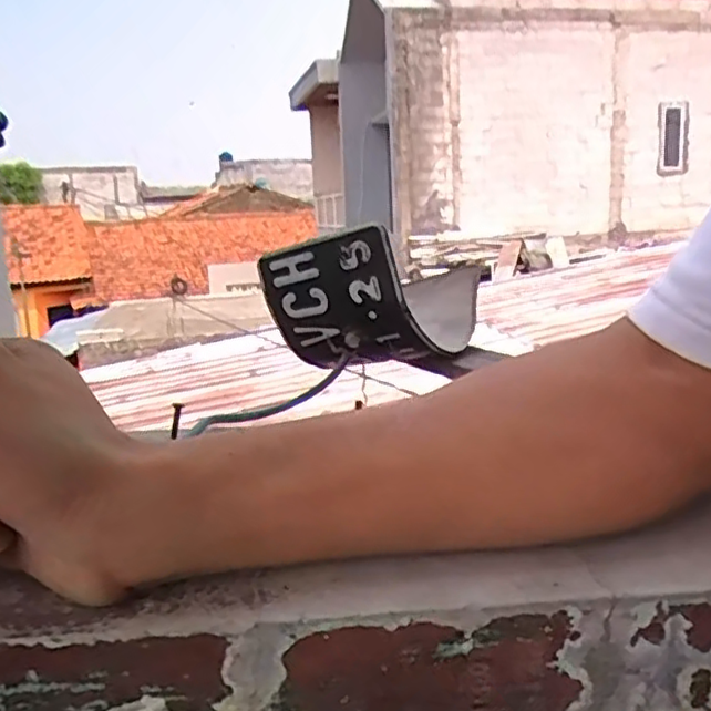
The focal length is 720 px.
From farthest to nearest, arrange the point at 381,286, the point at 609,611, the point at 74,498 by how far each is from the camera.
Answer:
the point at 381,286
the point at 609,611
the point at 74,498

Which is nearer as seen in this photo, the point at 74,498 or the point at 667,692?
the point at 74,498

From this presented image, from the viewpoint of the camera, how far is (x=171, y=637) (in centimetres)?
23.3

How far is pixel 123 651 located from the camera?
0.766 feet

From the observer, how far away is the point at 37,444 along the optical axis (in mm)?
216

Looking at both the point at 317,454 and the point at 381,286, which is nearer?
the point at 317,454

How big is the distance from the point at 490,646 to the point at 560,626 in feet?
0.083

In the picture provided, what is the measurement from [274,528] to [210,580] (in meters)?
0.034

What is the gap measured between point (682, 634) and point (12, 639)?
224 millimetres

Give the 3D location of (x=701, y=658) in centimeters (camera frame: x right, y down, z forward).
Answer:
(12.1, 10.6, 25.3)

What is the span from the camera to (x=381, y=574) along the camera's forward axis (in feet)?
0.850

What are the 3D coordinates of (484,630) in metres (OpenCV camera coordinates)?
(0.044, 0.093, 0.244)

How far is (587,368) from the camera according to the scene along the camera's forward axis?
29.4 cm

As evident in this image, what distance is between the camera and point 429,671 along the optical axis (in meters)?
0.243

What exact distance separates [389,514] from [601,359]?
0.111m

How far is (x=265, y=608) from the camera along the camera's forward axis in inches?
9.62

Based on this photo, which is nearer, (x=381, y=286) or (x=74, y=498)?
(x=74, y=498)

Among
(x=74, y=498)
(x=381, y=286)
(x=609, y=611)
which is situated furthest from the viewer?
(x=381, y=286)

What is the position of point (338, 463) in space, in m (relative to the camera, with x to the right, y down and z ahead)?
(-0.006, 0.038, 0.255)

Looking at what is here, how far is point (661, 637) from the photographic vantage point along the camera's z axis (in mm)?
250

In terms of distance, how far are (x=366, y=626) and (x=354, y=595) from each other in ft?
0.040

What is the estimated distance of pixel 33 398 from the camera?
8.84 inches

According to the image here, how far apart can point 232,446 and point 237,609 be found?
0.178 feet
